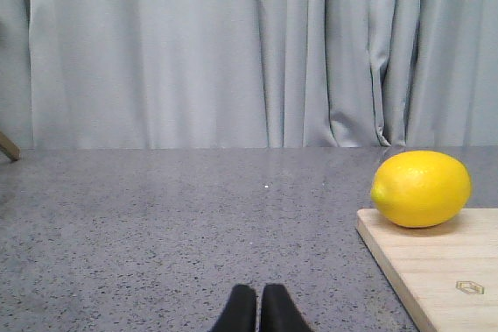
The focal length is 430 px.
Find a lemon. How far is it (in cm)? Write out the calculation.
Pixel: (421, 187)
Endpoints: (371, 189), (472, 189)
Span in pixels = 472 - 371 = 101 px
Actual span ≈ 8.1 cm
Distance = focal length * actual span / span in pixels = 430 * 8.1 / 101 = 34.5 cm
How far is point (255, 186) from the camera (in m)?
0.540
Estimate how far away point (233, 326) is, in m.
0.089
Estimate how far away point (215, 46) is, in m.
0.675
